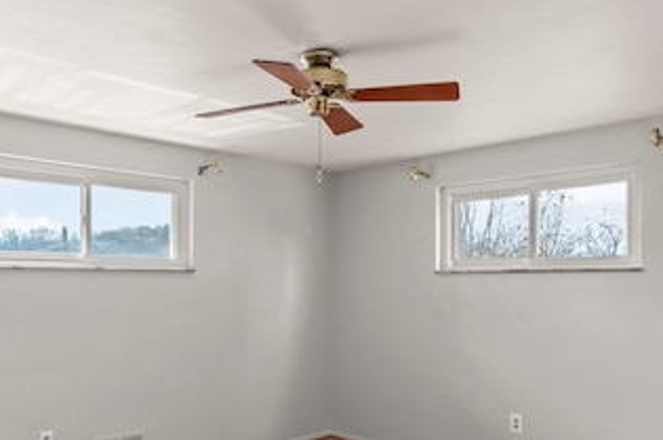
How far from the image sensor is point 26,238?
361 cm

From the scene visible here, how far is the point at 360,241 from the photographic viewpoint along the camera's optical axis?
5.30 meters

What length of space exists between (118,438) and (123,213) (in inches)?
58.3

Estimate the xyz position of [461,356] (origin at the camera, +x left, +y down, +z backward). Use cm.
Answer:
(-93, 101, -463)

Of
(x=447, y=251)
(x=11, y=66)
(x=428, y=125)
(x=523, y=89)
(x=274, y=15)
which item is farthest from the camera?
(x=447, y=251)

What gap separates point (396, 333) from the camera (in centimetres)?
501

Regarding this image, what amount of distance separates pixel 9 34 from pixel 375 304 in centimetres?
346

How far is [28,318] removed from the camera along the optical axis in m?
3.48

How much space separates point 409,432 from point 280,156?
7.78ft

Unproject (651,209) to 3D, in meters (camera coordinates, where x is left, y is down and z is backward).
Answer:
(-1.84, -0.04, -3.91)

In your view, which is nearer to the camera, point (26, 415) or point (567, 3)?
point (567, 3)

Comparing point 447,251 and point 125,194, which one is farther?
point 447,251

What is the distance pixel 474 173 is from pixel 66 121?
110 inches

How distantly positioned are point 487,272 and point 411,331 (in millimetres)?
767

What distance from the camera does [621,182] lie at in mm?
4122

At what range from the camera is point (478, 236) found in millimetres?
4790

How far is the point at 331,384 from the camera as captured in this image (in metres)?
5.40

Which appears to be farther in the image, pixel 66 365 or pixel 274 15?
pixel 66 365

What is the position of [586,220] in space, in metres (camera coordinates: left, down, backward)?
(-1.62, 0.02, -4.28)

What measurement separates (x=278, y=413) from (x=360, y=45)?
3.25m

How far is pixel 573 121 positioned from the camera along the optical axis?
158 inches

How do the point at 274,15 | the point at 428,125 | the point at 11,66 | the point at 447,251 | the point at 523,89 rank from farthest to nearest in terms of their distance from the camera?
the point at 447,251 > the point at 428,125 > the point at 523,89 > the point at 11,66 > the point at 274,15

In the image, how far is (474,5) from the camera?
7.70 feet
